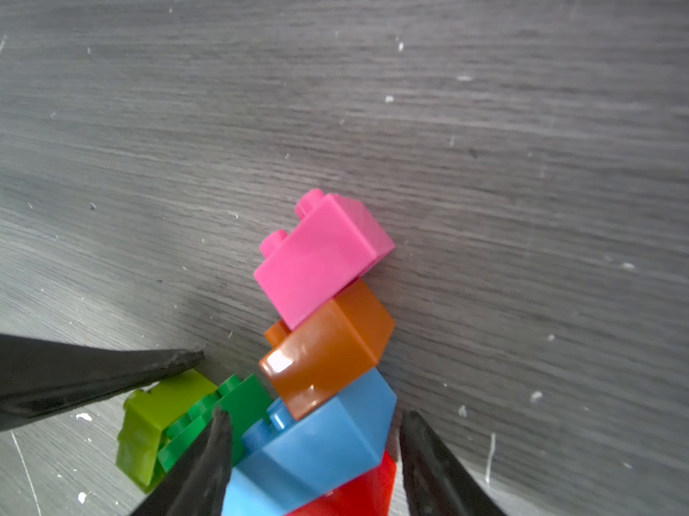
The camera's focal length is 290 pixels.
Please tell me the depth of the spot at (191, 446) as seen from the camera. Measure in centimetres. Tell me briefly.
It's roughly 7.5 cm from the lens.
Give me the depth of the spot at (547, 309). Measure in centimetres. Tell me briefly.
Estimated at 8.6 cm.
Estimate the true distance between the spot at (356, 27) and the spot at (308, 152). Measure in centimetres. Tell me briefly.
Close to 3.9 cm.
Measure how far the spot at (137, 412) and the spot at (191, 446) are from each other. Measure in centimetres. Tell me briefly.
About 4.6 cm.
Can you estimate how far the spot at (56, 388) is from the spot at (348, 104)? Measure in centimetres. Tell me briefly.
My estimate is 12.1 cm.
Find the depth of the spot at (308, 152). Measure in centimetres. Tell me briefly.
Estimated at 10.4 cm.
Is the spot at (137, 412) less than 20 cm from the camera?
Yep
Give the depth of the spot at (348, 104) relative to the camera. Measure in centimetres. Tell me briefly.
It's about 9.8 cm away.
